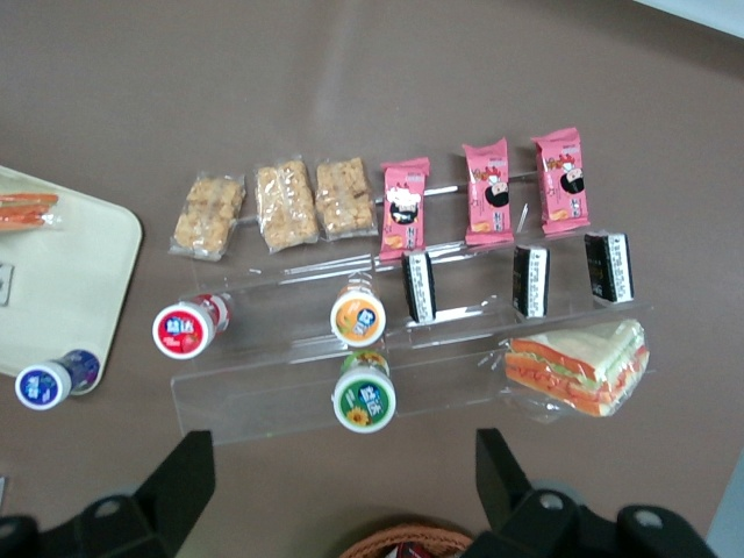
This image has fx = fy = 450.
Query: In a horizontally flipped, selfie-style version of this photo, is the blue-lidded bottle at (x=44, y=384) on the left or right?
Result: right
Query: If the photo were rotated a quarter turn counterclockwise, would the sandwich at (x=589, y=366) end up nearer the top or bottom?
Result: top
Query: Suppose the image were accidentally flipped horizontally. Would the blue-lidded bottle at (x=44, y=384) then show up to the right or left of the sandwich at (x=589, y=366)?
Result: right
